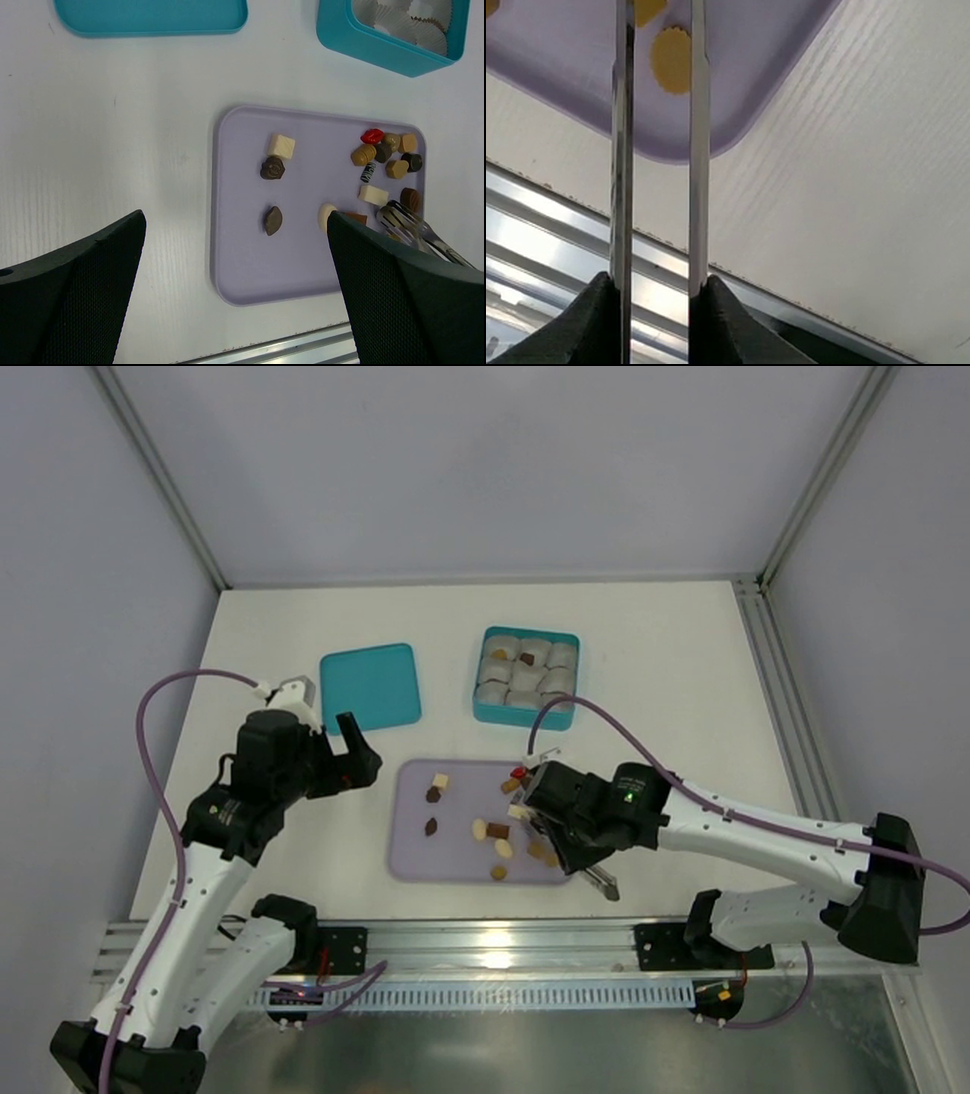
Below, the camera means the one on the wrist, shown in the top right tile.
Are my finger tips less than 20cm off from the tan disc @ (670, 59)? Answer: yes
